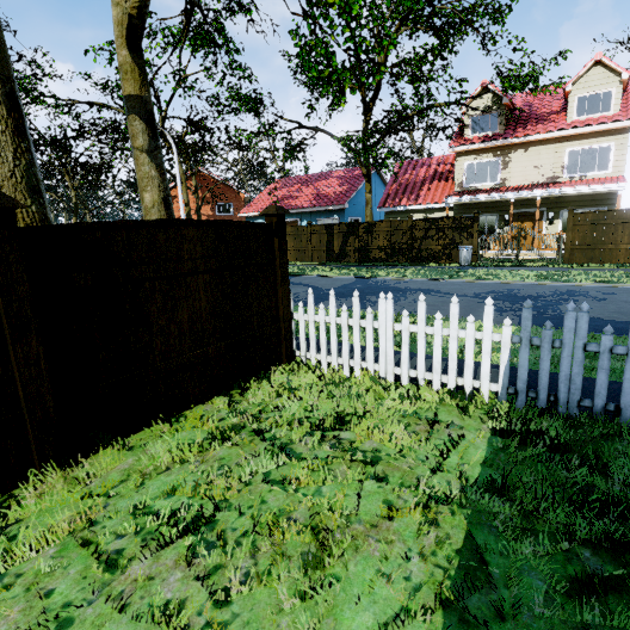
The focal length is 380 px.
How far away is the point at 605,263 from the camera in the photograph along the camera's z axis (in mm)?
16127

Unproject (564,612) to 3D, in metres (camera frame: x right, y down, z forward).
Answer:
(1.24, 1.48, 1.87)

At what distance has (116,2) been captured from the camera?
10.4m

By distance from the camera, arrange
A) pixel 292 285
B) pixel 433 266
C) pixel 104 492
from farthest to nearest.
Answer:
pixel 433 266 → pixel 292 285 → pixel 104 492

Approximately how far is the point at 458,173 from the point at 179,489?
23.7 metres

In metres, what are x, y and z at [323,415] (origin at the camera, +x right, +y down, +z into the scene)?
(0.10, 1.09, 4.11)

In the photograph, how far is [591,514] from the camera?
2.40 metres

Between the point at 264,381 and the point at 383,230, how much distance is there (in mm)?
18096

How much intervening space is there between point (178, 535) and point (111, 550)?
0.40 metres

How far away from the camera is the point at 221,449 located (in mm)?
3509

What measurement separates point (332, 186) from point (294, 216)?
381 cm

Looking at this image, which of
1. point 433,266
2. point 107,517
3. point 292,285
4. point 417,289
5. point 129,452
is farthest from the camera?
point 433,266

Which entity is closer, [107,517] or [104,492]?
[107,517]

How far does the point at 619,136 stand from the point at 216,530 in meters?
23.9

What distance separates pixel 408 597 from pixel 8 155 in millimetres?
5527

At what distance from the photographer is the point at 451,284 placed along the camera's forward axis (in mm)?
14110

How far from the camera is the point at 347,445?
3.38 meters

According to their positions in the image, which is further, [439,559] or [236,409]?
[236,409]

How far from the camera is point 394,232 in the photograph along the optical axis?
2123 centimetres

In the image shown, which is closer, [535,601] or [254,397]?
[535,601]

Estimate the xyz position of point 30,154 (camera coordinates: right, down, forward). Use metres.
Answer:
(-3.25, -1.84, 4.44)

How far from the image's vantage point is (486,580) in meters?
2.00

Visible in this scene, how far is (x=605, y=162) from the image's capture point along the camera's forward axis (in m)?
18.5
